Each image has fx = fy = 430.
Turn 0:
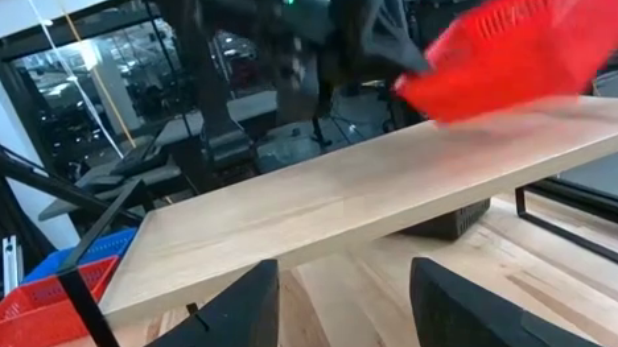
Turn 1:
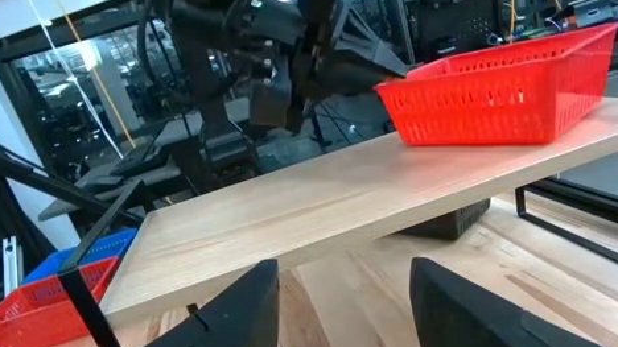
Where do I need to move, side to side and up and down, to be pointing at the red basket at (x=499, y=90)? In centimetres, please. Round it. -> right by 12; up by 2
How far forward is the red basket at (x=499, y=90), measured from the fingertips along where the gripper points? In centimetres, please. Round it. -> 21
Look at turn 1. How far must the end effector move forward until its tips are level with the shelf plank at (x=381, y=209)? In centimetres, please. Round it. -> 15
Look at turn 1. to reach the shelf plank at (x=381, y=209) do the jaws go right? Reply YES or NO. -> YES.
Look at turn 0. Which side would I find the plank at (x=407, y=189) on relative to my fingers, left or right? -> right
